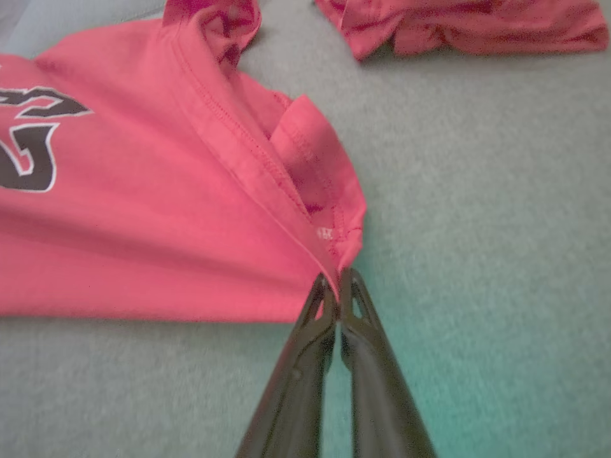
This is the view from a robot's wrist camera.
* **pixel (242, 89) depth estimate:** 7.9 inches.
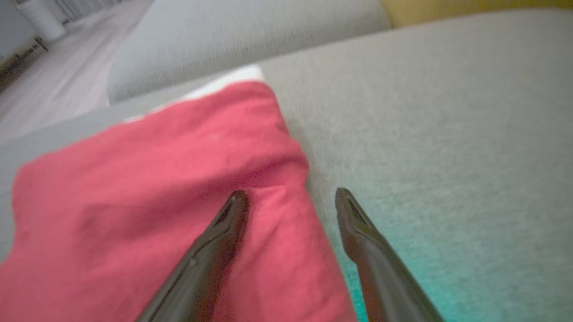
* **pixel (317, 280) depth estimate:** 3.1 inches.
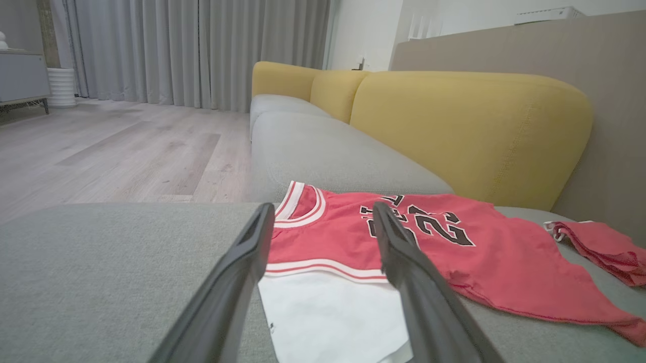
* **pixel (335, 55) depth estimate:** 112.5 inches.
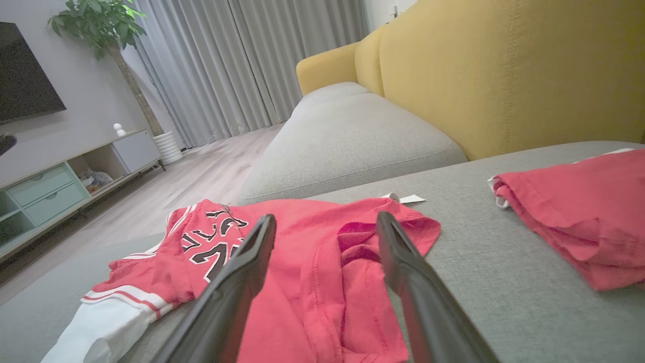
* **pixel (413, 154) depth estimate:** 21.1 inches.
